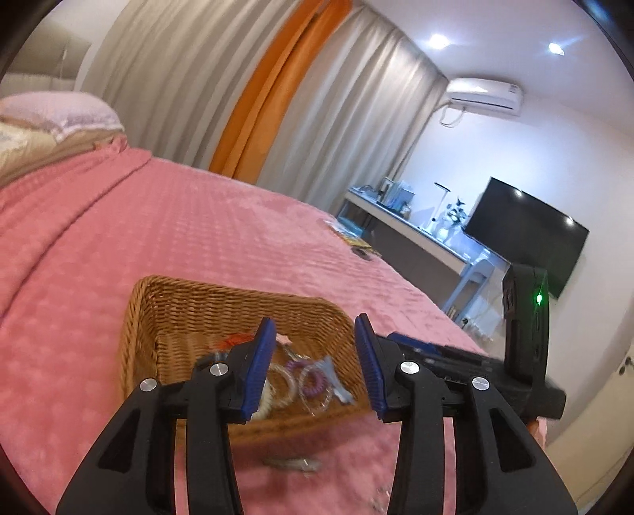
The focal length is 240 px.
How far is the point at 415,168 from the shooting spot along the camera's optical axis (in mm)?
2264

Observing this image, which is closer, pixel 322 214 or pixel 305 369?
pixel 305 369

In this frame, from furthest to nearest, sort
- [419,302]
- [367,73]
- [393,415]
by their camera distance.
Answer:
[367,73] > [419,302] > [393,415]

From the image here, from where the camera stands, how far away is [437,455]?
4.1 centimetres

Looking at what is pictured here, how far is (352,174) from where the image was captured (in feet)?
7.293

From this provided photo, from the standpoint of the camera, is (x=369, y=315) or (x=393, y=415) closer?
(x=393, y=415)

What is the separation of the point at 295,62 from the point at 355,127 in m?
0.833

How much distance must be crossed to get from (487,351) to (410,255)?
1.052m

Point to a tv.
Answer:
(527, 234)

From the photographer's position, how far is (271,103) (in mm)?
1582

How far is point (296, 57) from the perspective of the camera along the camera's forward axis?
56.22 inches

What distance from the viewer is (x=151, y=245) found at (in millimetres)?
373

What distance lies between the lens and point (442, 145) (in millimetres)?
2018

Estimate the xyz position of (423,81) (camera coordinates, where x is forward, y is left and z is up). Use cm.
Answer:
(194.5, -117.6, 199.2)

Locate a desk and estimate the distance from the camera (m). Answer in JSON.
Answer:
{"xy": [416, 234], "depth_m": 1.544}

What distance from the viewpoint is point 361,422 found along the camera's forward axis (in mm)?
250

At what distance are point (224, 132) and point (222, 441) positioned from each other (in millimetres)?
1952

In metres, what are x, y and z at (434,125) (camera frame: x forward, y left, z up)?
(2.108, -1.271, 1.477)

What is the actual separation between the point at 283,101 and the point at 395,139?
122.5 cm
